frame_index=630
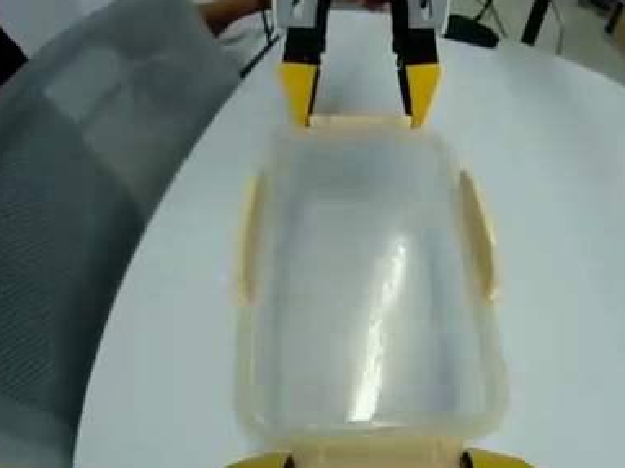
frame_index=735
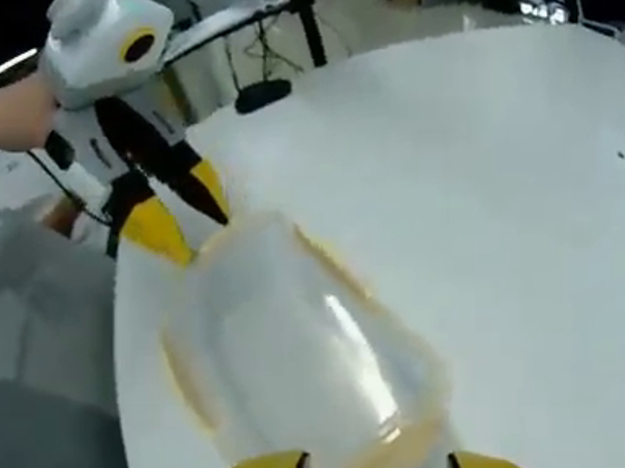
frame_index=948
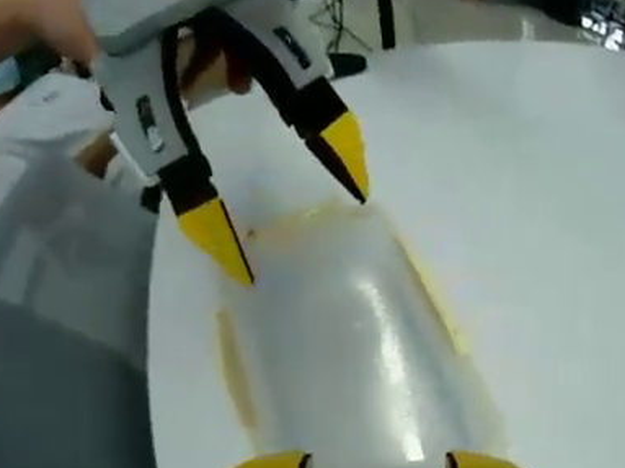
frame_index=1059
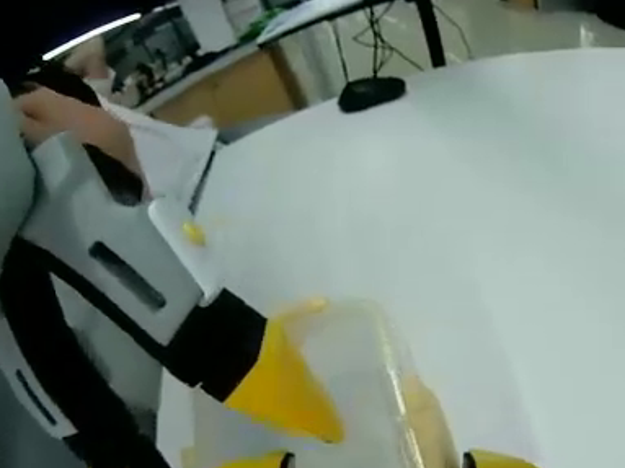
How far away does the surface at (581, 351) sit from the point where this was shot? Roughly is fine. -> roughly 15 centimeters
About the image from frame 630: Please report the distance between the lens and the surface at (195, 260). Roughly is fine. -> roughly 25 centimeters
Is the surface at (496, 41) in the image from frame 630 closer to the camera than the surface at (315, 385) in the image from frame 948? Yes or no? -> no
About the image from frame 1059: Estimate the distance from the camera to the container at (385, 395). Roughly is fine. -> roughly 19 centimeters
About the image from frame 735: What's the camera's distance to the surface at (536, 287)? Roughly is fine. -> roughly 21 centimeters
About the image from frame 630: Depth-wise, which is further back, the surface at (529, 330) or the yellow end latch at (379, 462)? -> the surface at (529, 330)
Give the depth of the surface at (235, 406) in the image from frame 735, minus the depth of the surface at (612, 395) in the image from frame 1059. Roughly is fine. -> 9 centimeters
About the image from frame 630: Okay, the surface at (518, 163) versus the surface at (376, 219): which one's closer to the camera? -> the surface at (376, 219)
